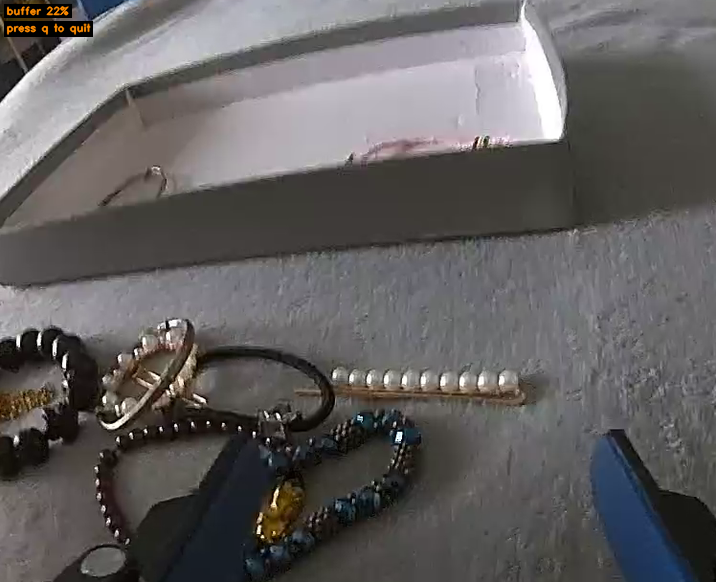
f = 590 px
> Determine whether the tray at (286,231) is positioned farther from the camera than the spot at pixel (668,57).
No
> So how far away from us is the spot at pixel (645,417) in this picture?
About 0.14 m
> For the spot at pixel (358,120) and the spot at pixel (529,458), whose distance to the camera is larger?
The spot at pixel (358,120)
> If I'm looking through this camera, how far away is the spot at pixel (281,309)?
About 0.21 m
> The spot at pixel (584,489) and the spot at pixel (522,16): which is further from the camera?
The spot at pixel (522,16)
